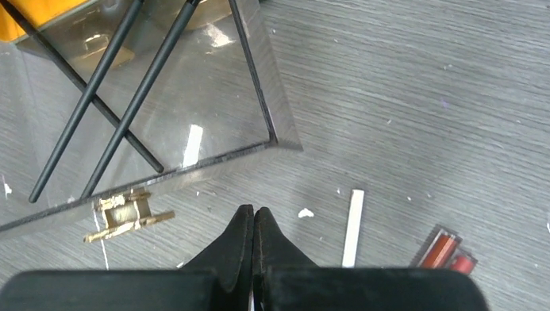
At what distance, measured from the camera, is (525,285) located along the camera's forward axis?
8.02 inches

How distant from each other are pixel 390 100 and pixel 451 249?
0.326 ft

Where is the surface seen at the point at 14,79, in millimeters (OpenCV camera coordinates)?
(-241, -70, 307)

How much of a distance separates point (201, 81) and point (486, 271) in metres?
0.229

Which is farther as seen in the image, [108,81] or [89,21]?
[108,81]

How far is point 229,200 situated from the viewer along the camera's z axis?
0.251m

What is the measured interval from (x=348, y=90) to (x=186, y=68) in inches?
4.88

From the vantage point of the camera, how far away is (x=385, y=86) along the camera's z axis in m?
0.229

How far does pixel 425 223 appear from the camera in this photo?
219 millimetres

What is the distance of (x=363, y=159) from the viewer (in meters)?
0.230

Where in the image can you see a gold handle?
(125, 214)

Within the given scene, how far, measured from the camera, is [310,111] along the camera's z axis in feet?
0.788

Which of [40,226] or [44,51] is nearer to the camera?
[44,51]

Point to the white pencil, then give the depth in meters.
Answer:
(354, 228), 0.228 meters

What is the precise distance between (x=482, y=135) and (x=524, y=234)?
6.3 centimetres

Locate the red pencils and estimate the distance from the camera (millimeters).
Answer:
(447, 250), 207 millimeters

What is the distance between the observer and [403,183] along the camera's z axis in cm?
22.3

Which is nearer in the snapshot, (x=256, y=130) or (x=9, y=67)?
(x=256, y=130)

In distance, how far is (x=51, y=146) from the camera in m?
0.294

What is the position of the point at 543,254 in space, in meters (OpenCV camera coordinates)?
(0.156, 0.058, 0.203)
